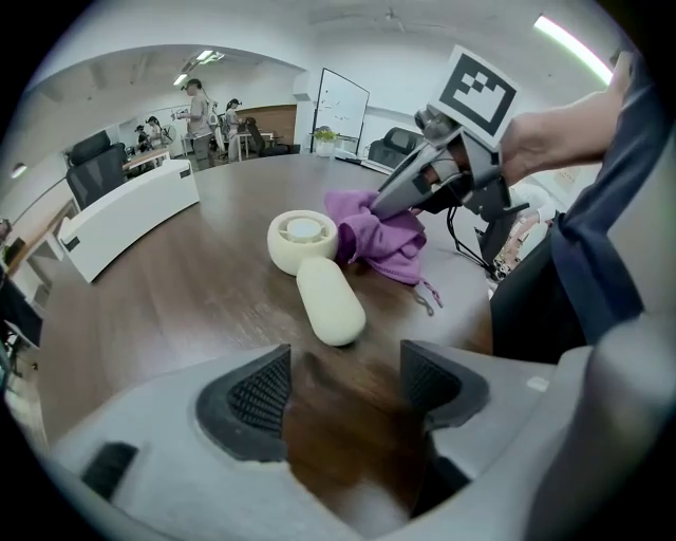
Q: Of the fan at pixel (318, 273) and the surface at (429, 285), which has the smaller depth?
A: fan at pixel (318, 273)
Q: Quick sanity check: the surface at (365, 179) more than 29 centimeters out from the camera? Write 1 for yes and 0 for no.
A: 1
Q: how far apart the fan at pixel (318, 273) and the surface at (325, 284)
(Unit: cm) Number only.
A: 1.3
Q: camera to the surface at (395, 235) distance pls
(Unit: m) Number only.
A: 0.182
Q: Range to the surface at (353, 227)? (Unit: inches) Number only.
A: 6.1
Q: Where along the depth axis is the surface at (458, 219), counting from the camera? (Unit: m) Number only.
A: 0.431
